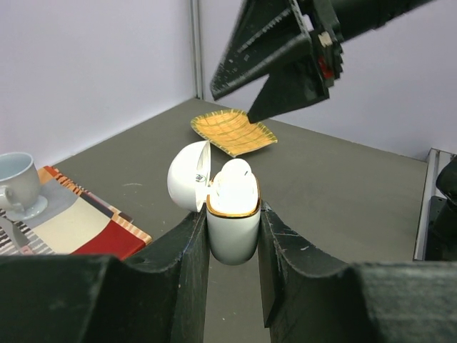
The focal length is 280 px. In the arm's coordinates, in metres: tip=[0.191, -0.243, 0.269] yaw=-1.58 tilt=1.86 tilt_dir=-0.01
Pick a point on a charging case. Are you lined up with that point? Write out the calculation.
Charging case: pixel (230, 196)
Going straight down, the gripper lands: below the image
Gap right in the image ≈ -0.001 m
Gap up in the image ≈ -0.028 m (as if seen from straight overhead; perspective puts the point's pixel above the landing spot)
Image right, in the arm's axes = (cos(yaw), sin(yaw)) = (cos(-1.58), sin(-1.58)) = (-0.009, -1.000)
Image up, in the arm's axes = (-sin(yaw), cos(yaw)) = (1.000, -0.009)
Move = gap right × image right + gap up × image up = -0.001 × (-0.009, -1.000) + (-0.028) × (1.000, -0.009) = (-0.028, 0.001) m
New position = tip + move = (0.191, -0.243) + (-0.028, 0.001) = (0.163, -0.242) m
Distance to move = √((-0.028)² + 0.001²) = 0.028 m
Lined up (within 0.02 m)? 0.028 ≥ 0.02, so no
